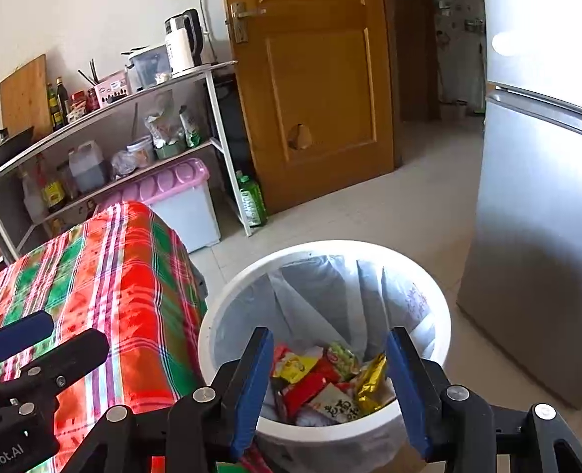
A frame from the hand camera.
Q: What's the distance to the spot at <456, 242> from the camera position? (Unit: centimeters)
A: 105.1 cm
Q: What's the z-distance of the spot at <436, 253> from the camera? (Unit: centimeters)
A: 102.1 cm
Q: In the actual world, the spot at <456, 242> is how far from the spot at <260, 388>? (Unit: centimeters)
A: 115.3 cm
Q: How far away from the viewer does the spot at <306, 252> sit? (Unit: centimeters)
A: 37.0 cm
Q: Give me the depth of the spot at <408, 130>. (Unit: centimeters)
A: 231.5 cm
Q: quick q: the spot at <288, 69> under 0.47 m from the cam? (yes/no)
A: no
